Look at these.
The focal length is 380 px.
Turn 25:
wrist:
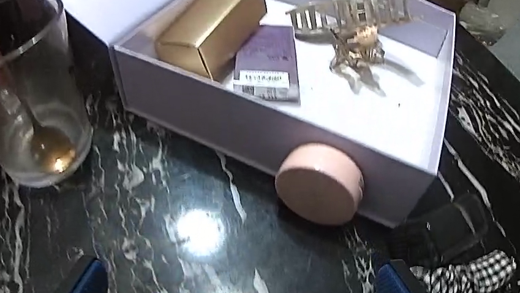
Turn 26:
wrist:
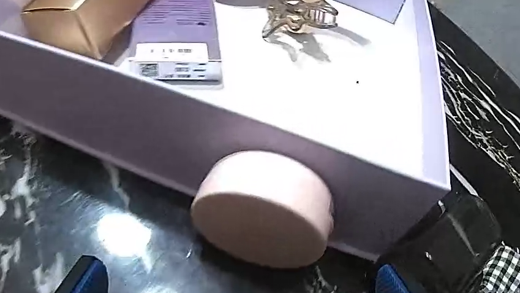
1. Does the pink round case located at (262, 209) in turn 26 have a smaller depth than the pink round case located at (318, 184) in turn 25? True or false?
true
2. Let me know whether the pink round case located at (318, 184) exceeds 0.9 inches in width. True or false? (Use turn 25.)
true
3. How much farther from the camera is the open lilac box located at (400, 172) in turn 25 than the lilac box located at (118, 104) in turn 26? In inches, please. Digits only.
2.1
